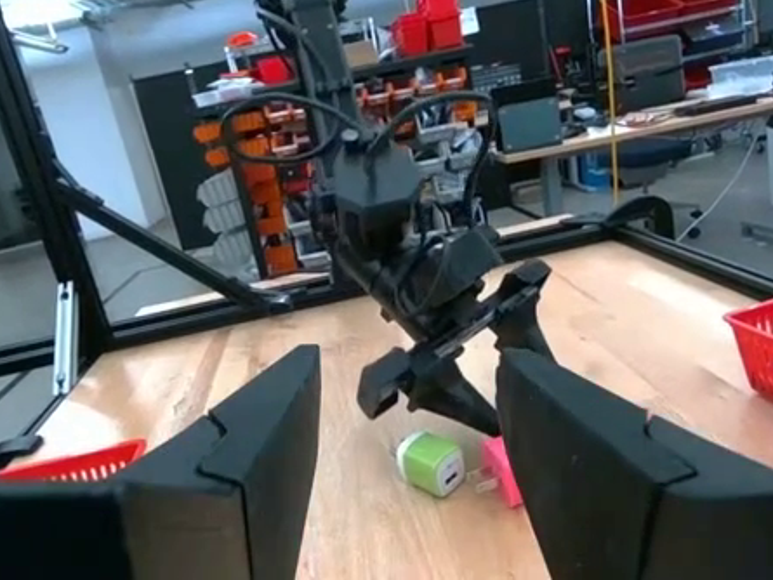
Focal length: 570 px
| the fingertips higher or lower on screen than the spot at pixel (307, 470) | higher |
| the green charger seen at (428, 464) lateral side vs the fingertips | right |
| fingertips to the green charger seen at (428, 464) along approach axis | 7.7 in |
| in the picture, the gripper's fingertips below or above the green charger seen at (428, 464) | above |
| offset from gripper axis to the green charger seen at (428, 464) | 1.5 in to the right / 7.2 in down |
